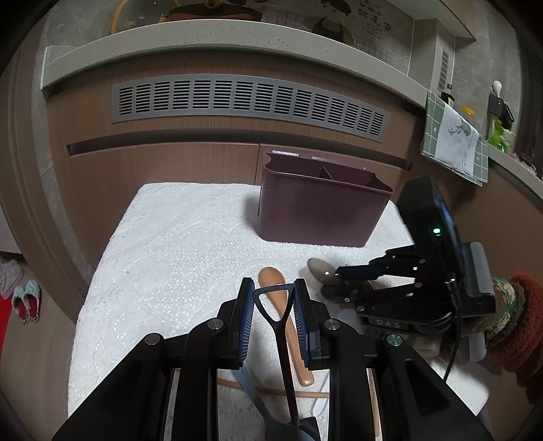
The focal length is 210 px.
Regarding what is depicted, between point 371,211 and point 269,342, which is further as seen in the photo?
point 371,211

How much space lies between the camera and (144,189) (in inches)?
14.00

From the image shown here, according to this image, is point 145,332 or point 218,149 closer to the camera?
point 145,332

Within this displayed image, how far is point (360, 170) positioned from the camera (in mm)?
315

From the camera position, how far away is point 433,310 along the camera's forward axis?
4.27 inches

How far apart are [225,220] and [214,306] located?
0.152m

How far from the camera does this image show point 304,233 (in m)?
0.293

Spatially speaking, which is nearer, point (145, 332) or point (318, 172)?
point (145, 332)

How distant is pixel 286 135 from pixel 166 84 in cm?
25.6

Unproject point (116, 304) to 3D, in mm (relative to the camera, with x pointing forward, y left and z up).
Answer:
(171, 170, -81)

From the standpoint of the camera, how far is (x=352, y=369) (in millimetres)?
49

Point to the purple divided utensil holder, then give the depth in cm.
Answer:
[322, 200], 26.0 cm

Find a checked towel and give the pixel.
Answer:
(455, 139)

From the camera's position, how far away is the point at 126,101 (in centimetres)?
26.1

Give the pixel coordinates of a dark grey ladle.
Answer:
(275, 299)

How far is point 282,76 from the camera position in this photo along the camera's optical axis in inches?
12.04

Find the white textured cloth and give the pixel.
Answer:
(176, 244)

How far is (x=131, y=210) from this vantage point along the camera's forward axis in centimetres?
29.9

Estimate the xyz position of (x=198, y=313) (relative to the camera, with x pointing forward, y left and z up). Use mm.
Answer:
(190, 75, -85)

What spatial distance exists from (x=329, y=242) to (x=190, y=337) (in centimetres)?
26.9

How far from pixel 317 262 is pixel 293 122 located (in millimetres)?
277
